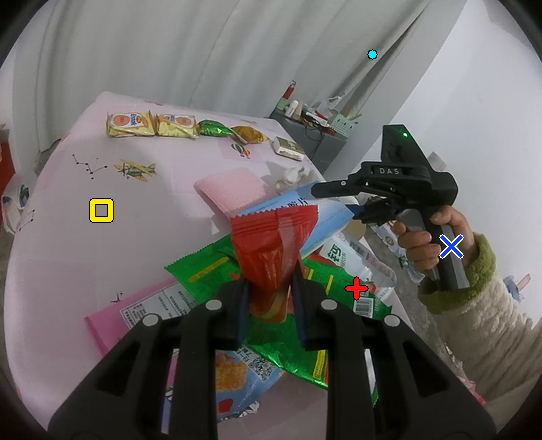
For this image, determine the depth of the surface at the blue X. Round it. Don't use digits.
Sixteen centimetres.

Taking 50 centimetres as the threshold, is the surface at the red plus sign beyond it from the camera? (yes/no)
No.

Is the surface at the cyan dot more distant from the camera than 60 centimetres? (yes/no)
Yes.

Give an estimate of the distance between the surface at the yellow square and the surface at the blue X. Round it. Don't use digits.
Forty centimetres.

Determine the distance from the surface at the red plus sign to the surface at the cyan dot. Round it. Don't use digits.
One hundred seventy centimetres.

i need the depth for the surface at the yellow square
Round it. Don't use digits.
Nineteen centimetres.

